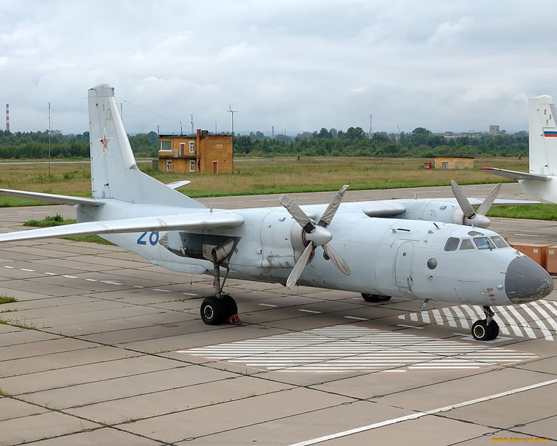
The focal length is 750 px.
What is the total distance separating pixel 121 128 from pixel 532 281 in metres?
15.7

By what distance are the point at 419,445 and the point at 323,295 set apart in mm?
14678

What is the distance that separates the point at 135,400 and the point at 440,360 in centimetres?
741

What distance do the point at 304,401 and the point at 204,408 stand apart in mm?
1981

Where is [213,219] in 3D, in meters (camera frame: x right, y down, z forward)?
(-1.89, -0.11, 21.89)

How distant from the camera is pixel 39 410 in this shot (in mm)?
14375

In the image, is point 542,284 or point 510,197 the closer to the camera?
point 542,284

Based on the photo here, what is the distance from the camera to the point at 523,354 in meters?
18.8

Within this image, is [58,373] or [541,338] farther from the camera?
[541,338]

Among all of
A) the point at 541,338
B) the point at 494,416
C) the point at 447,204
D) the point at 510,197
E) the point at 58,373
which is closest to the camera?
the point at 494,416

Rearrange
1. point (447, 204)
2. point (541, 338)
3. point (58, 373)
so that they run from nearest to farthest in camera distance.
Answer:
point (58, 373) < point (541, 338) < point (447, 204)

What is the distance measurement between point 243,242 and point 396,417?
942 centimetres

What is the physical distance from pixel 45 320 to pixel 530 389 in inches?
555

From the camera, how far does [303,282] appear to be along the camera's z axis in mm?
22625

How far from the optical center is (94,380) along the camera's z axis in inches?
651

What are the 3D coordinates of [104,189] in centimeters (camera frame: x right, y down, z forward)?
(-640, -123, 2778)

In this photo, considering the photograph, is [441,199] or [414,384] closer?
[414,384]

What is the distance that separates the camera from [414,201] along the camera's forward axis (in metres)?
26.8

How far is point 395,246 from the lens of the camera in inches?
825

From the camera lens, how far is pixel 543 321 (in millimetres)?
22875

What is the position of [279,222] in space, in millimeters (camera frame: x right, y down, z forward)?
(19, -19, 21531)

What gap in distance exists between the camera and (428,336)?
20.8m

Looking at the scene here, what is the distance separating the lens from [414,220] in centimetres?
2233
